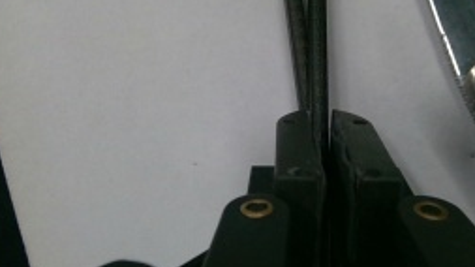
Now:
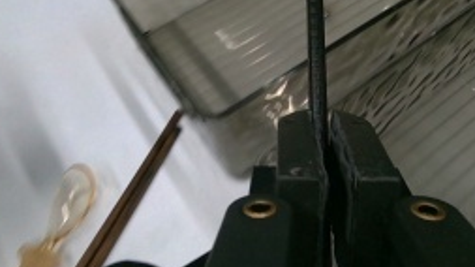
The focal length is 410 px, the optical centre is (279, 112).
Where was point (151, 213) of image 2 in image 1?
out of view
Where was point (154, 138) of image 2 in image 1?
out of view
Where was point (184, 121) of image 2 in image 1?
out of view
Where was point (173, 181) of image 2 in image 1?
out of view
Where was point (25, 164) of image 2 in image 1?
out of view
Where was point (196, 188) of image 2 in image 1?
out of view
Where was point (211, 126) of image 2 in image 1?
out of view
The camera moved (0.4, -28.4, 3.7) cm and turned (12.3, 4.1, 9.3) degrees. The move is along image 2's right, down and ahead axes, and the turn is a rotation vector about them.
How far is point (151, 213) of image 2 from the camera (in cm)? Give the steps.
In image 1: out of view, so can't triangulate
Estimated depth: about 24.2 cm
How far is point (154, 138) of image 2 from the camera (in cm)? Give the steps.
In image 1: out of view, so can't triangulate
Estimated depth: about 27.0 cm
